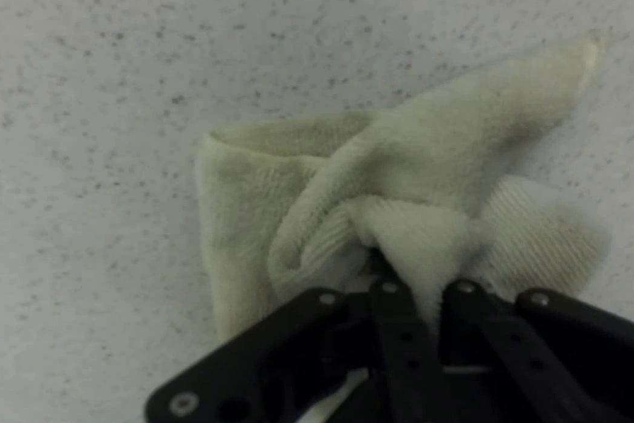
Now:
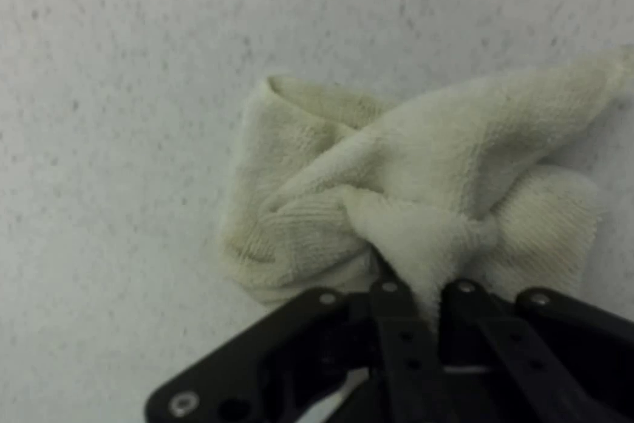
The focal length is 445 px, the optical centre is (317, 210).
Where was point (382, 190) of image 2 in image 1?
moved
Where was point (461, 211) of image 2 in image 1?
moved
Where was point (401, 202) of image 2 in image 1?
moved
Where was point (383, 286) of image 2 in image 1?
on the gripper
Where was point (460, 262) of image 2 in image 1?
moved
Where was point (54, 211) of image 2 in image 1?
out of view
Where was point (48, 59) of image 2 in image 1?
out of view
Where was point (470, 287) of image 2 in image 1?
on the gripper
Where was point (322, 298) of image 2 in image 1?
on the gripper
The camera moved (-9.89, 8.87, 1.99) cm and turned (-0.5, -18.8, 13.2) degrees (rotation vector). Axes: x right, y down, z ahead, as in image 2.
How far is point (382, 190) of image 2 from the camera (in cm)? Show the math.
Match in image 1: it moved, so can't triangulate
Depth ≈ 14.8 cm
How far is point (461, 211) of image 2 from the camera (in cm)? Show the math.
Match in image 1: it moved, so can't triangulate
Depth ≈ 13.7 cm
